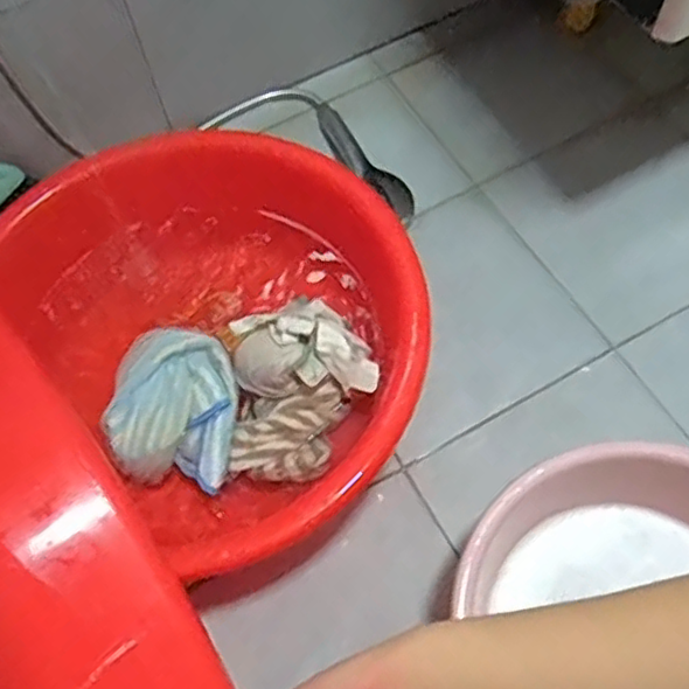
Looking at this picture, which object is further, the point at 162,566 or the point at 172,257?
the point at 172,257

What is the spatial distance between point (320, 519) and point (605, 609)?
0.378 metres

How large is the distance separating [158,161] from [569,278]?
1.759 ft

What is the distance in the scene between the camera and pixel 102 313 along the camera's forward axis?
0.898 meters

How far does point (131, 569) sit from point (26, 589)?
0.267 feet

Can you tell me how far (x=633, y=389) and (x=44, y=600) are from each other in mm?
673

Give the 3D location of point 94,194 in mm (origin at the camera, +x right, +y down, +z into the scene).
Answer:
(-295, -177, 859)

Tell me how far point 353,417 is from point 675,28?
50.6 centimetres

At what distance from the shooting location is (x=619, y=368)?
2.917 feet

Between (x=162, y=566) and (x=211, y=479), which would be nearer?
(x=162, y=566)

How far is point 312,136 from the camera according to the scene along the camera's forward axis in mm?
1124

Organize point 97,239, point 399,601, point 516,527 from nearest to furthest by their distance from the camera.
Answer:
1. point 516,527
2. point 399,601
3. point 97,239

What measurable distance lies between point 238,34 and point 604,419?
71.2cm

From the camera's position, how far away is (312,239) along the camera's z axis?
89.5 cm

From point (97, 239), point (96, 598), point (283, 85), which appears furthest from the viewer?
point (283, 85)

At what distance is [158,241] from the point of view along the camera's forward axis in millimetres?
905

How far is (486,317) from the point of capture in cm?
95.3

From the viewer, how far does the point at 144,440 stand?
0.792 metres

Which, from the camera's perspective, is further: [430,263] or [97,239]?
[430,263]

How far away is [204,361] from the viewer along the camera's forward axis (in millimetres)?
827

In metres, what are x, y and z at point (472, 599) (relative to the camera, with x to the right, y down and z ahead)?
(0.114, 0.228, 0.652)

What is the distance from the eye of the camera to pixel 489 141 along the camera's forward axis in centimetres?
102.9

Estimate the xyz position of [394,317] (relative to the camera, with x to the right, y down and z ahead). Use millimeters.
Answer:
(54, -30, 788)
